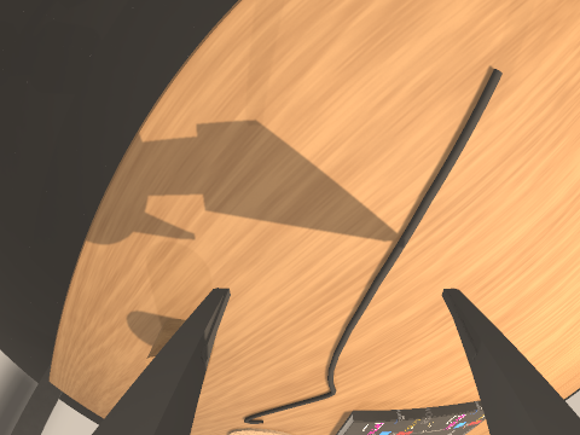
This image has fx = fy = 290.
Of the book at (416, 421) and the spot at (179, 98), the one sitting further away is the book at (416, 421).
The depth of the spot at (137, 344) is 215 millimeters.
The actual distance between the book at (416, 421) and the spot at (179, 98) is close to 346 millimeters.
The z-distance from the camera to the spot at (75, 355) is 253 millimeters.
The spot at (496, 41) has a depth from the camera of 92 millimeters.
